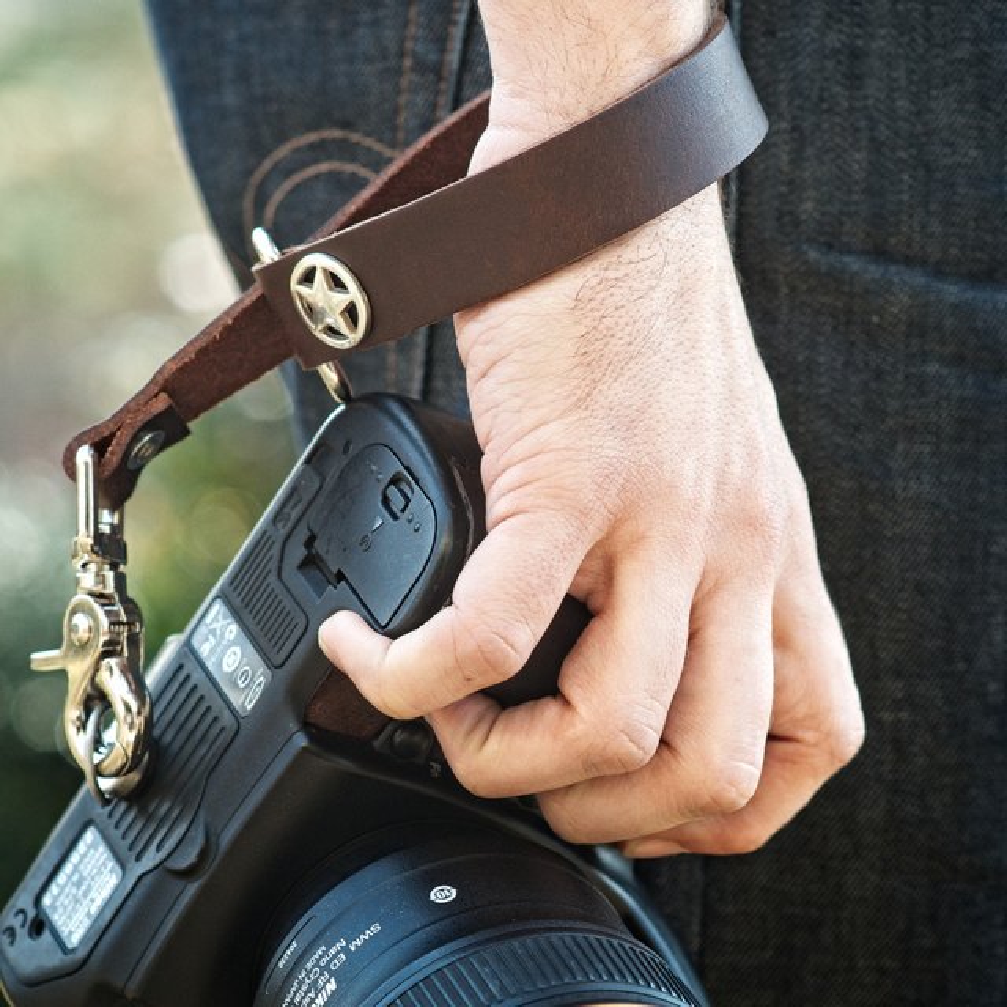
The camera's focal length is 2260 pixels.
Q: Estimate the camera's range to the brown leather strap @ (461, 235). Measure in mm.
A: 485 millimeters
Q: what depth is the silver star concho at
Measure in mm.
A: 502 millimeters
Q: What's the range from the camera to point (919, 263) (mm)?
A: 577 millimeters
